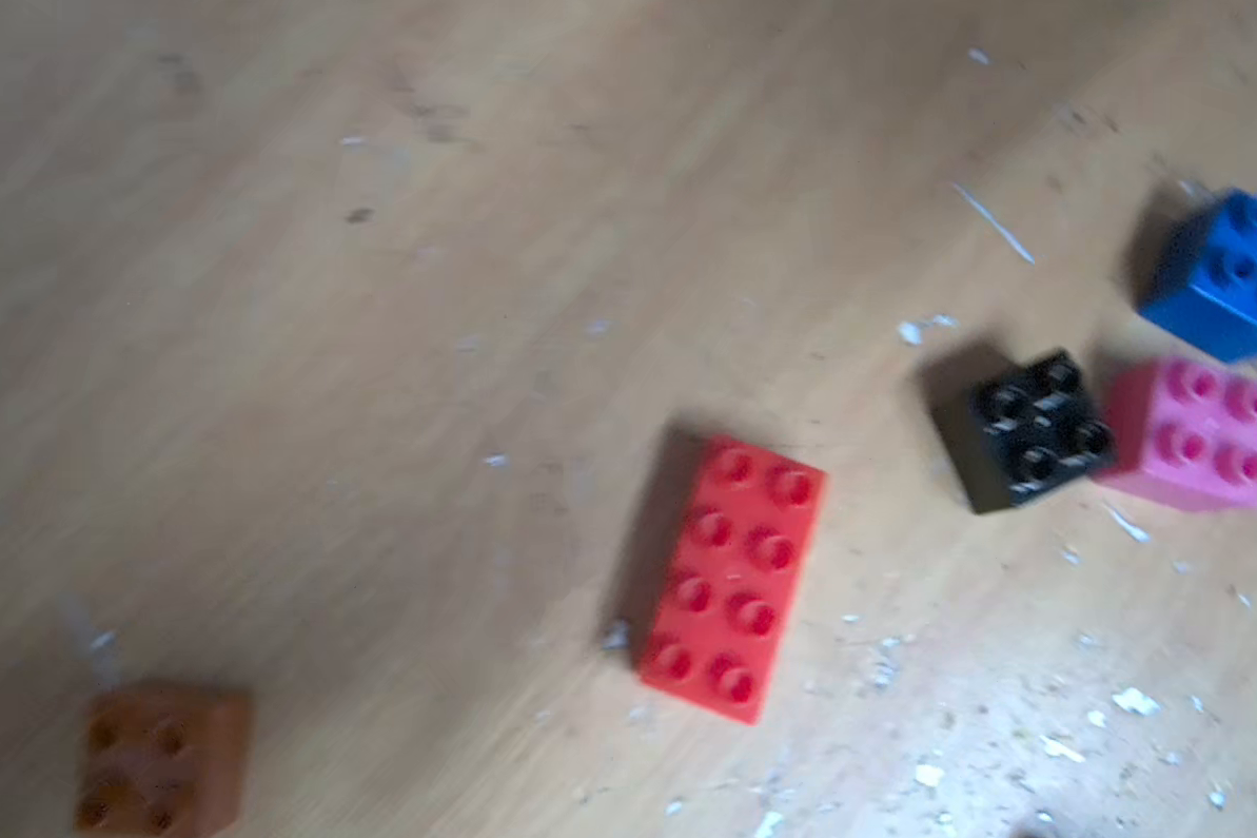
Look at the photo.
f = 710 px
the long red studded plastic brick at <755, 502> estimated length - 6.2 centimetres.
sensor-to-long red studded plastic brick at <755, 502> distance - 18.1 centimetres.
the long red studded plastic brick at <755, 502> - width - 3.1 centimetres.
